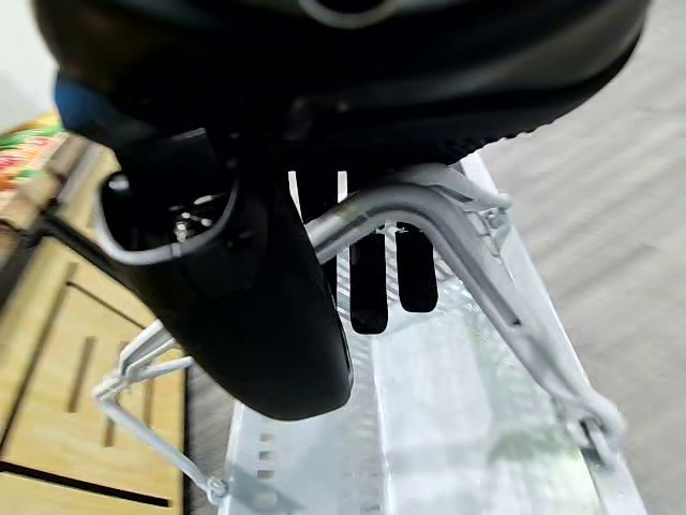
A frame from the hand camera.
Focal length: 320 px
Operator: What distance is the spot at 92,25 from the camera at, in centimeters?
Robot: around 4.2 cm
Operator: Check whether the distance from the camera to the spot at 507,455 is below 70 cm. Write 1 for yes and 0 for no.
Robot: 1
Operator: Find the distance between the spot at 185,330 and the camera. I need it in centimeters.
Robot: around 6.1 cm
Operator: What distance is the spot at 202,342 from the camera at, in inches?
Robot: around 2.5 in
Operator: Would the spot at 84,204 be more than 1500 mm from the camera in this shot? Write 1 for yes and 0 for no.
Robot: 0
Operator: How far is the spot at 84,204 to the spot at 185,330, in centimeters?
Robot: around 123.7 cm
